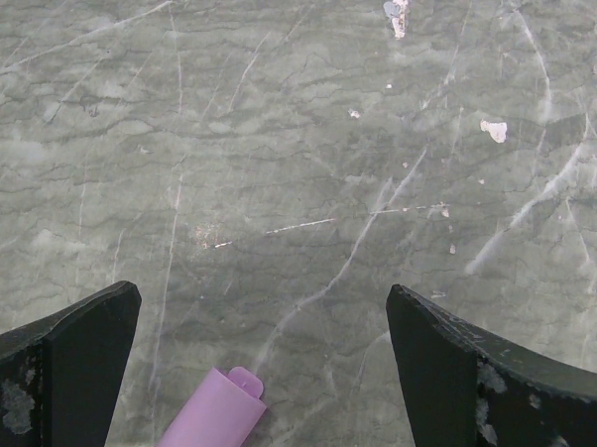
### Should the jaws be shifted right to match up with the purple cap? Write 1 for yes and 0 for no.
0

